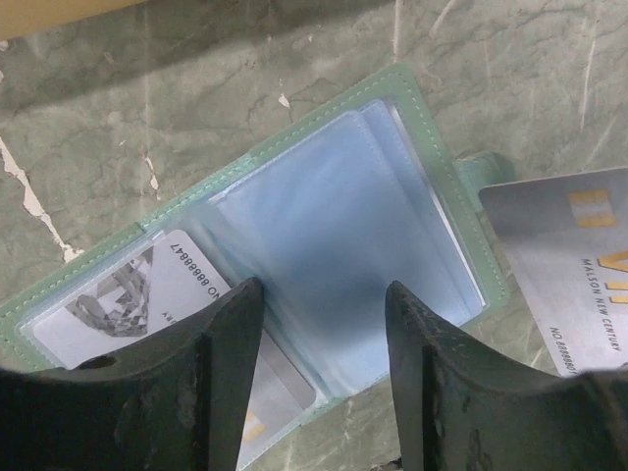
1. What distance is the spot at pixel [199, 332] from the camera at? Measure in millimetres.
96 mm.
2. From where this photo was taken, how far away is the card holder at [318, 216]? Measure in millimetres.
The camera is 141 mm from the card holder at [318, 216].
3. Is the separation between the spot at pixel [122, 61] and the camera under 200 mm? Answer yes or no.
yes
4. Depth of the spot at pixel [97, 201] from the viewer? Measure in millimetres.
It's roughly 139 mm from the lens.
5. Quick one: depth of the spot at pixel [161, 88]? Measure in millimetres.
132 mm, roughly.
